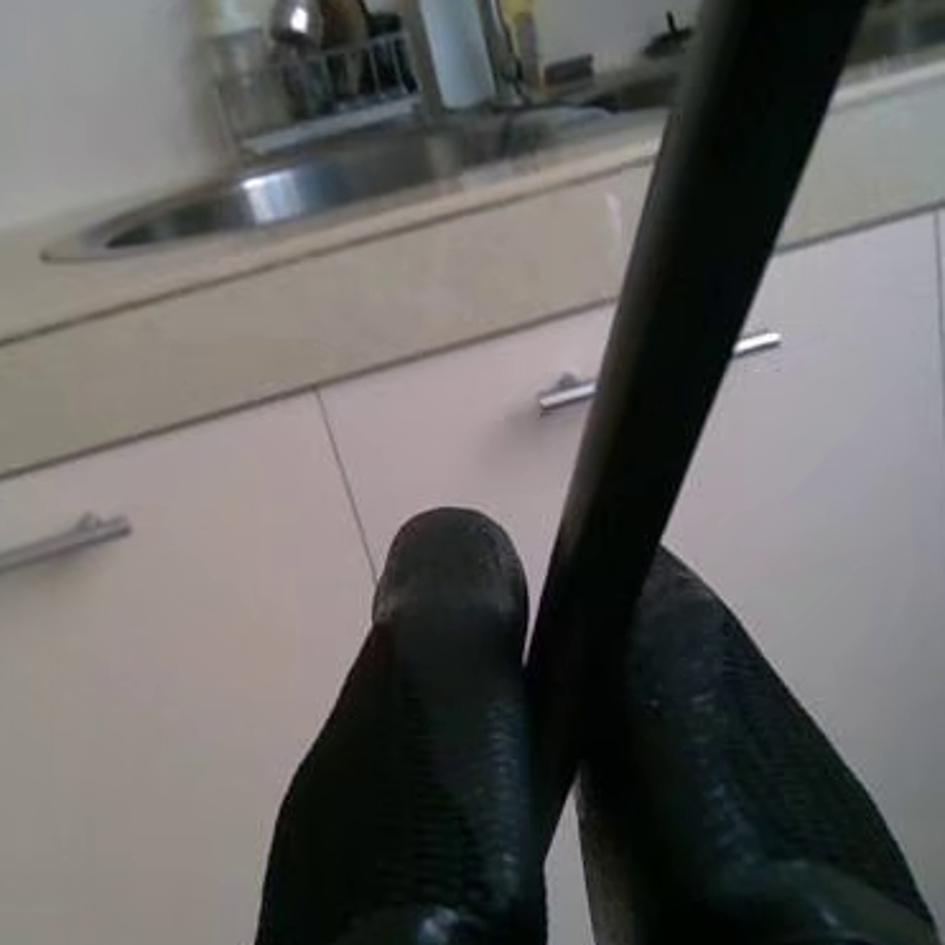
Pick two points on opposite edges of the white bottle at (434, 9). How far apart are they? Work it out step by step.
Physical size ≈ 6.7 cm
Opposite edges: (407, 15), (477, 1)
Size in the image = √((477 - 407)² + (15 - 1)²) = 71 px
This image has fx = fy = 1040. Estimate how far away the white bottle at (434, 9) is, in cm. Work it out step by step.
Depth = focal length · physical size / size in the image = 1040 · 6.7 / 71 = 98.1 cm
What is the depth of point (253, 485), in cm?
59.1
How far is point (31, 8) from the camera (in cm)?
94.1
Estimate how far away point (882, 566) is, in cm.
69.1
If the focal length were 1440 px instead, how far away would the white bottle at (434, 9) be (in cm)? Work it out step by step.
Depth = focal length · physical size / size in the image = 1440 · 6.7 / 71 = 135.9 cm
